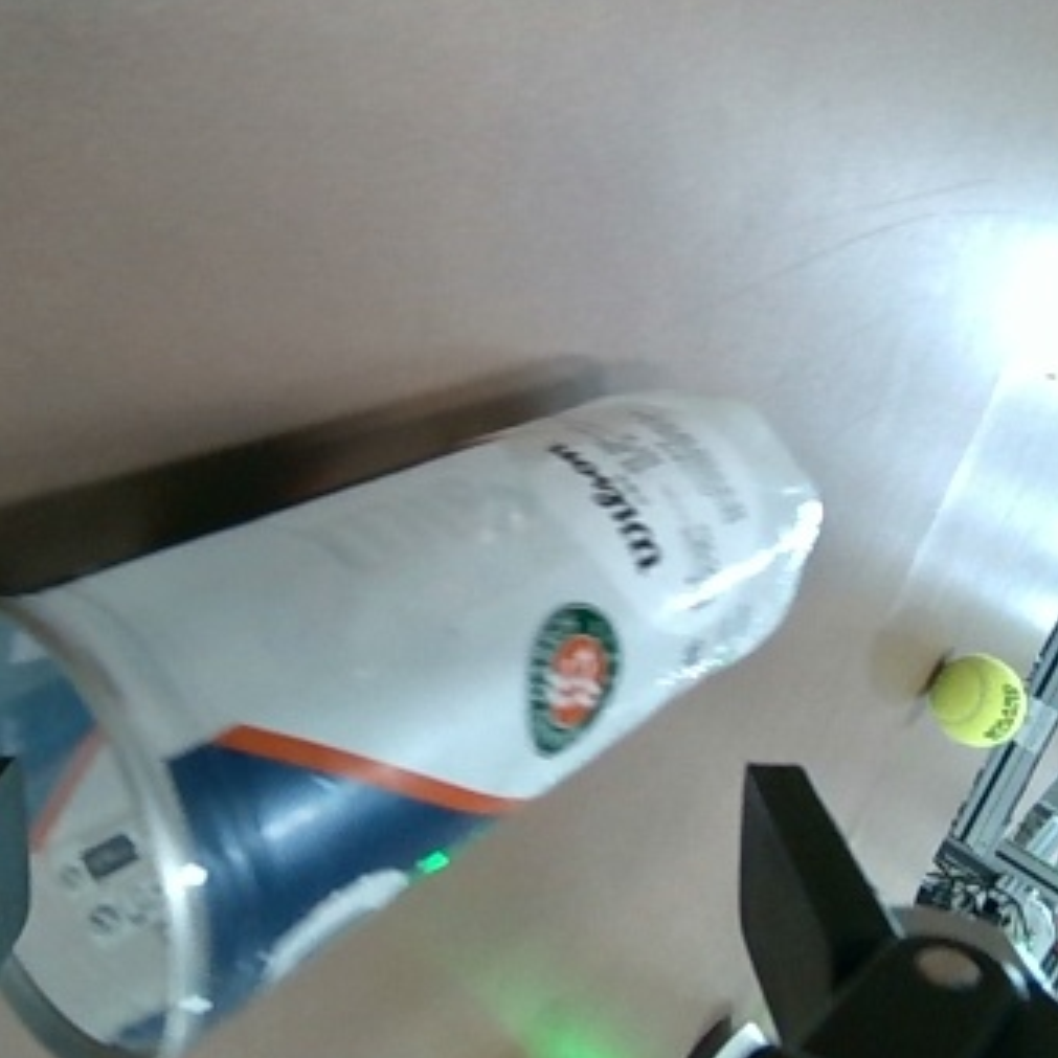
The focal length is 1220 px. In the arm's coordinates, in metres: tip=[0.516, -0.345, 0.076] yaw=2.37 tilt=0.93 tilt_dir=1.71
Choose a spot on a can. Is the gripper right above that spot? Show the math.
Can: at (390, 689)
Spot straight below the gripper: (253, 722)
Gap right in the image ≈ 0.025 m
Gap up in the image ≈ -0.011 m, ignoring height (the point only appears above the landing spot because of the viewpoint)
Image right, in the arm's axes = (cos(yaw), sin(yaw)) = (cos(2.37), sin(2.37)) = (-0.717, 0.697)
Image up, in the arm's axes = (-sin(yaw), cos(yaw)) = (-0.697, -0.717)
Move = gap right · image right + gap up · image up = 0.025 · (-0.717, 0.697) + (-0.011) · (-0.697, -0.717) = (-0.010, 0.025) m
Goal = tip + move = (0.516, -0.345) + (-0.010, 0.025) = (0.506, -0.320) m
Length of the move = √((-0.010)² + 0.025²) = 0.027 m
Lined up (within 0.02 m)? 0.027 ≥ 0.02, so no
